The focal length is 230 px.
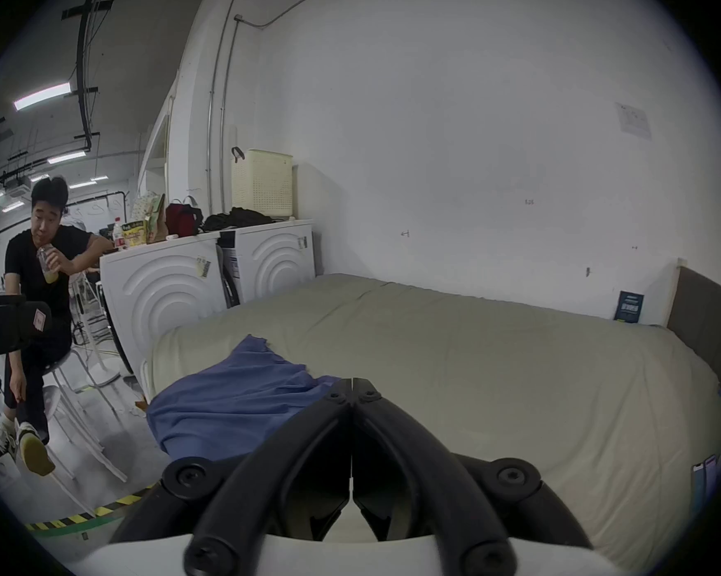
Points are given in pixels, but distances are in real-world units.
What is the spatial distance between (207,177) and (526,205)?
2194 mm

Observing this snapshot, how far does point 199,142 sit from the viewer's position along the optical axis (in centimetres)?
136.4

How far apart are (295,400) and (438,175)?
3.784 ft

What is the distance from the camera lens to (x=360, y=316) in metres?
0.858

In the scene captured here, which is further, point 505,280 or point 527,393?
point 505,280

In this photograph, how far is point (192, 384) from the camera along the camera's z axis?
0.447 metres

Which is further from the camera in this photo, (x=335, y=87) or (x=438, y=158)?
(x=335, y=87)

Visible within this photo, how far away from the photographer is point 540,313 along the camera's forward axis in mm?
792

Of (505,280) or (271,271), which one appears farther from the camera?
(271,271)

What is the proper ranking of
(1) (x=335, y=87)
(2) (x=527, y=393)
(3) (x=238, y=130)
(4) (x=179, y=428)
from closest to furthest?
(4) (x=179, y=428) → (2) (x=527, y=393) → (1) (x=335, y=87) → (3) (x=238, y=130)

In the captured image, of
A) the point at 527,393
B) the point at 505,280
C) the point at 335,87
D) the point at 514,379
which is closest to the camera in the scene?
the point at 527,393

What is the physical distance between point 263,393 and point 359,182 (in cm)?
125.3

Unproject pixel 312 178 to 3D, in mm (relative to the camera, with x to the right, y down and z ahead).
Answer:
(-337, -778, 1518)

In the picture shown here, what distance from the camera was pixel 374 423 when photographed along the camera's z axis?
7.4 cm

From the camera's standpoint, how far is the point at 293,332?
0.732 m

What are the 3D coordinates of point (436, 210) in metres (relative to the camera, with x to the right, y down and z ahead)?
(0.394, -0.397, 1.124)

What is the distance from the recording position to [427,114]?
0.984 meters

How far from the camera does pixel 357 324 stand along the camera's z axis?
0.791m

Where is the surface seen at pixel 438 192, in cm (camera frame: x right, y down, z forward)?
(40.1, -48.5, 109.4)

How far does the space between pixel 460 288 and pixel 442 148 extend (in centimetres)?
73.3

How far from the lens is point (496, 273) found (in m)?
1.028

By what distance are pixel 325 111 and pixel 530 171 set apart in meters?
1.330

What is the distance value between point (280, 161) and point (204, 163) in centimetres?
74.6
